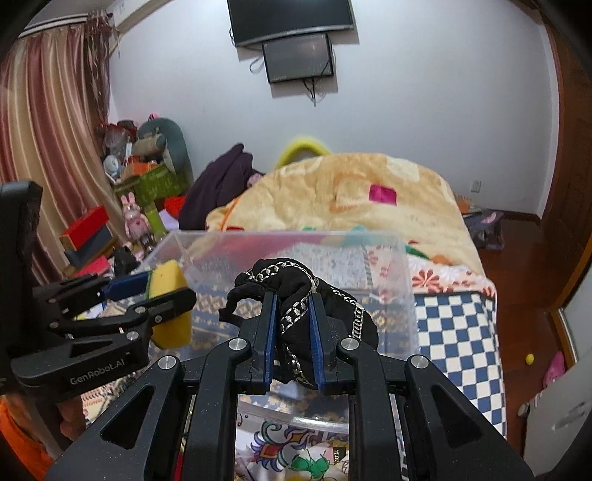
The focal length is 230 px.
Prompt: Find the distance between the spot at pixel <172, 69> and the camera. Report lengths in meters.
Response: ~1.159 m

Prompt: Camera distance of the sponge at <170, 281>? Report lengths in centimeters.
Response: ~15.8 cm

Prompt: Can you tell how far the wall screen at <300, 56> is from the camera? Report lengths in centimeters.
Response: ~98.2 cm

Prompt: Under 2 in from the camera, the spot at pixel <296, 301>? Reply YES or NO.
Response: NO

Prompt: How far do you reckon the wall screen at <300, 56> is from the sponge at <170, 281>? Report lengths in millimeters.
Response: ~1395 mm

